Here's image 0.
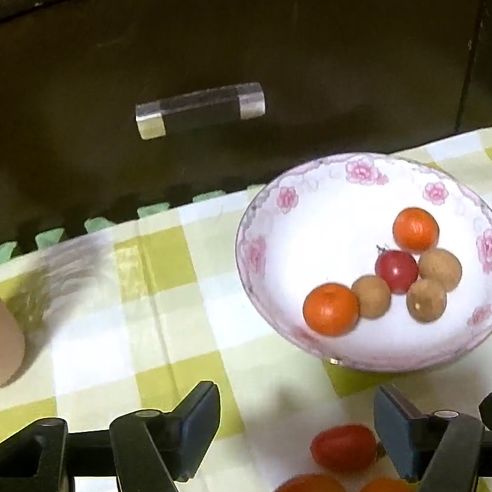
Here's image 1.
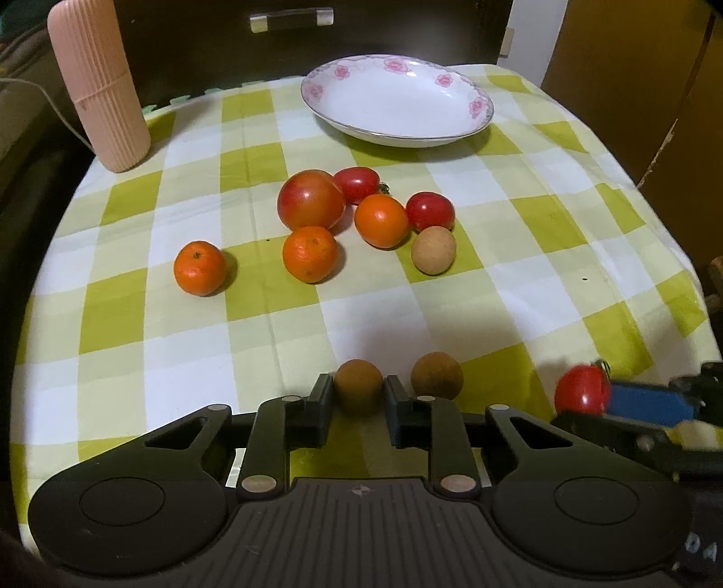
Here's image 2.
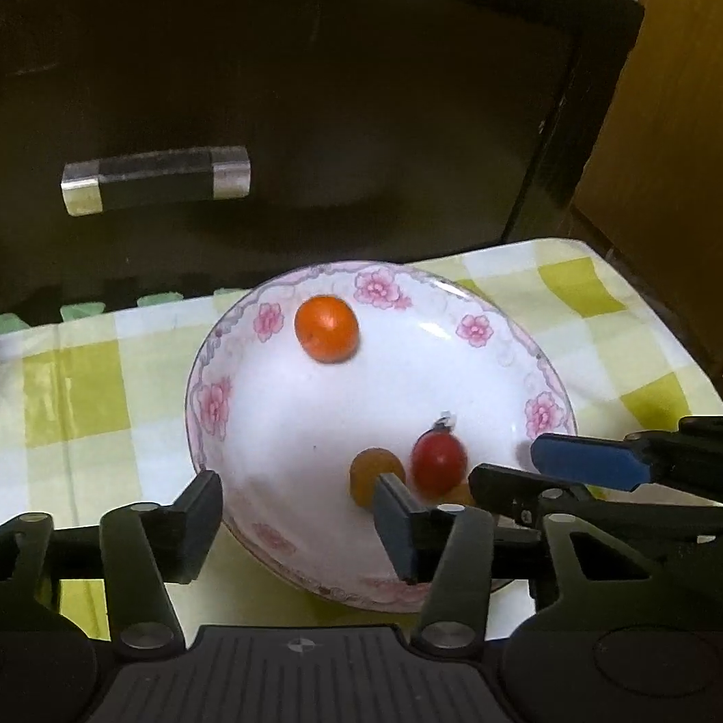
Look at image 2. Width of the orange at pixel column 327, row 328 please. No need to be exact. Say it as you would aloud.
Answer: Three centimetres.
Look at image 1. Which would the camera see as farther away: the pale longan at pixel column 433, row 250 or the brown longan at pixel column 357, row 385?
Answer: The pale longan.
